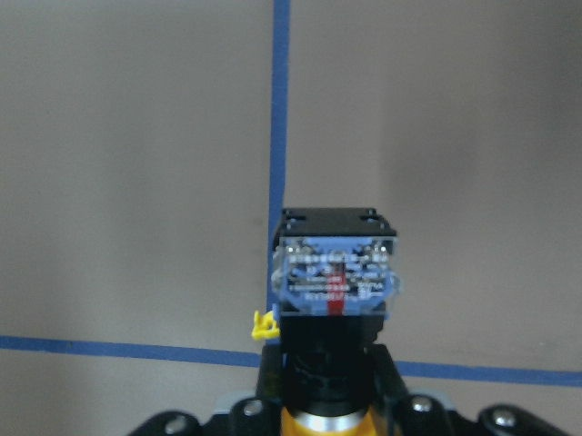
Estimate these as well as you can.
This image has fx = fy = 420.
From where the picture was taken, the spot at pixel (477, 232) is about 254 millimetres away.
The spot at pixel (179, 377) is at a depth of 283 millimetres.
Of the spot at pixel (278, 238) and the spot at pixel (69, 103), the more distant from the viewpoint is the spot at pixel (69, 103).
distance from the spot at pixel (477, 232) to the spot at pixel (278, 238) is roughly 178 millimetres
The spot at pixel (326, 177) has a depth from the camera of 258 millimetres.
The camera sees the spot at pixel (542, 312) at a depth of 257 millimetres.
